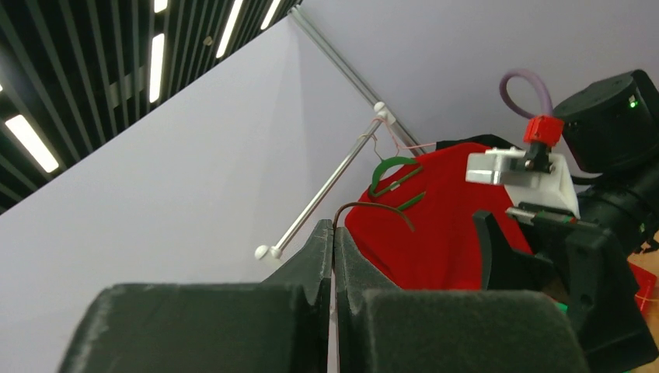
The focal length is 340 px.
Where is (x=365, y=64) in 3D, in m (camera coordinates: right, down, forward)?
(0.093, -0.385, 1.032)

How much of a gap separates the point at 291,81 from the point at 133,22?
7.825 feet

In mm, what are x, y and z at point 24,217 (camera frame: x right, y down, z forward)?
(-583, 52, 621)

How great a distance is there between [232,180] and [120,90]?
9.471 feet

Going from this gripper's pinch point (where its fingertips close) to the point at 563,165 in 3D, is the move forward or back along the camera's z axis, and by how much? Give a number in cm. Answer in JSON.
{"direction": "forward", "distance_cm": 8.8}

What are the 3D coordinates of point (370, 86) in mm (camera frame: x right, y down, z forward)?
(112, -333, 1080)

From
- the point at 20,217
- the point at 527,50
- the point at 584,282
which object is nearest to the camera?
the point at 584,282

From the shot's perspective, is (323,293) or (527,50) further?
(527,50)

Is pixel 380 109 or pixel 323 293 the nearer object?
pixel 323 293

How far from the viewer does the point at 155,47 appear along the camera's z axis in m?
2.99

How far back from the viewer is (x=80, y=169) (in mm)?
683

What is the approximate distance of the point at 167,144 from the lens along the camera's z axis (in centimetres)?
77.7

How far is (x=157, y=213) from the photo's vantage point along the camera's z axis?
732mm

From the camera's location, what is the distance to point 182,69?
3.56 m

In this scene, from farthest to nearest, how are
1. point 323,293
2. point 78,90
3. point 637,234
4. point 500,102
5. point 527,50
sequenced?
point 78,90, point 500,102, point 527,50, point 637,234, point 323,293

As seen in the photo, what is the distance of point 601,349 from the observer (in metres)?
0.22

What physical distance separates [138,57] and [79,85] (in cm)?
53.5

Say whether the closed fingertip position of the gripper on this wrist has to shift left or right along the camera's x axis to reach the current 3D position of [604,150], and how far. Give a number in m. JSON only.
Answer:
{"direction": "right", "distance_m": 0.211}

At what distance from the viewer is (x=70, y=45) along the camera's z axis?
2.30 meters

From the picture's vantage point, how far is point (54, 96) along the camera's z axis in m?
2.48

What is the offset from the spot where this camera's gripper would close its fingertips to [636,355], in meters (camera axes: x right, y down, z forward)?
(0.203, 0.093, 0.075)

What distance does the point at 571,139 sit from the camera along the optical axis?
271 millimetres

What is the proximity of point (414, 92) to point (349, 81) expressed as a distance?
22.1cm

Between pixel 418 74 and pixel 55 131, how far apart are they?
3.09 metres

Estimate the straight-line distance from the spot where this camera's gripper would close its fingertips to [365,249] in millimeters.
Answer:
799

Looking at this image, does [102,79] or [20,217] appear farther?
[102,79]

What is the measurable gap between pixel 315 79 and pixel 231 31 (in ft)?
11.09
